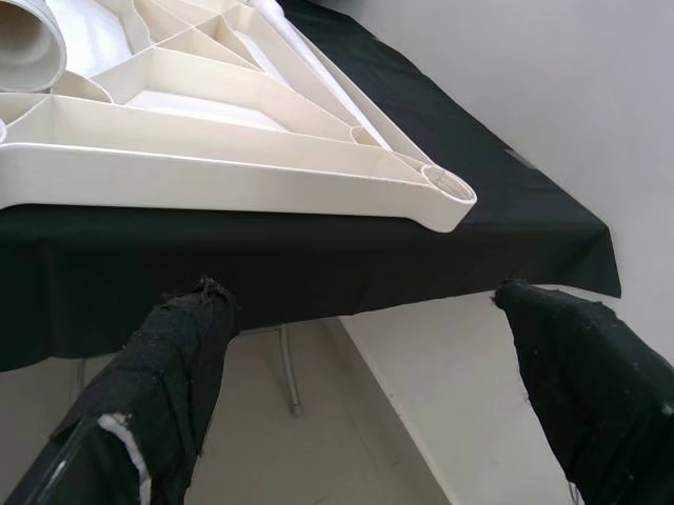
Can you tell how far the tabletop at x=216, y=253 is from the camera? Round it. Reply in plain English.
Around 0.25 meters.
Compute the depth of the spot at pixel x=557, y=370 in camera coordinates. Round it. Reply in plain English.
That's 0.08 meters.
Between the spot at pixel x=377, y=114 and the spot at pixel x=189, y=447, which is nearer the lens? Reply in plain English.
That's the spot at pixel x=189, y=447.
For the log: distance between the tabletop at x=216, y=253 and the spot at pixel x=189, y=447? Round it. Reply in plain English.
Best guess: 0.19 meters.
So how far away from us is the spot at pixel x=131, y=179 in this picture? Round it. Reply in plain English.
The camera is 0.21 meters from the spot at pixel x=131, y=179.
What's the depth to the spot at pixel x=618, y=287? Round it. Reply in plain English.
Estimated at 0.64 meters.
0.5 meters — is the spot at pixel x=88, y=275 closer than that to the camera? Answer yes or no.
Yes
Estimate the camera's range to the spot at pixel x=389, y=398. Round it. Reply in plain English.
Maybe 1.06 meters.
